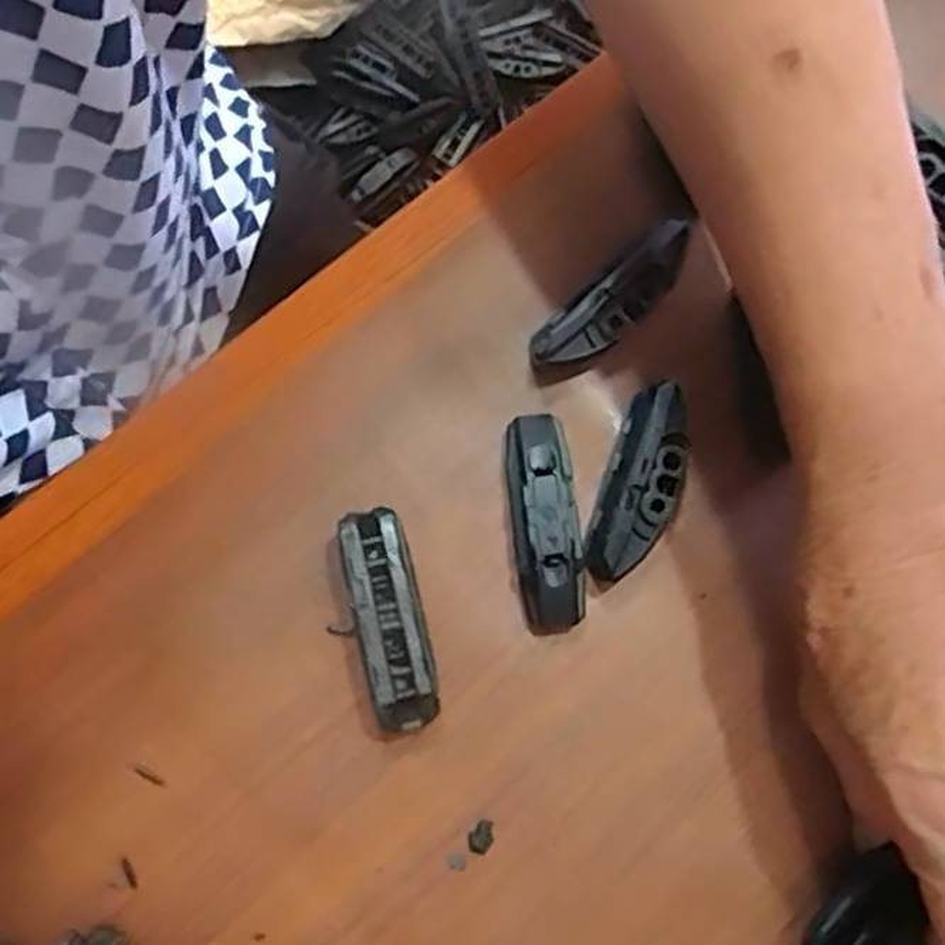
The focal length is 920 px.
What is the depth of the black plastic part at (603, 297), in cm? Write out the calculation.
Endpoints: (533, 366), (690, 226)
Real size ≈ 7.5 cm
Apparent size = √((690 - 533)² + (366 - 226)²) = 210 px
Distance from the camera = focal length · real size / apparent size = 920 · 7.5 / 210 = 32.9 cm
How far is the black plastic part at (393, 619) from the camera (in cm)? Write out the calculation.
Endpoints: (363, 510), (413, 730)
Real size ≈ 7.6 cm
Apparent size = √((413 - 363)² + (730 - 510)²) = 226 px
Distance from the camera = focal length · real size / apparent size = 920 · 7.6 / 226 = 30.9 cm
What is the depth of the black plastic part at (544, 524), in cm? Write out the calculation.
Endpoints: (532, 414), (557, 634)
Real size ≈ 7.6 cm
Apparent size = √((557 - 532)² + (634 - 414)²) = 221 px
Distance from the camera = focal length · real size / apparent size = 920 · 7.6 / 221 = 31.6 cm
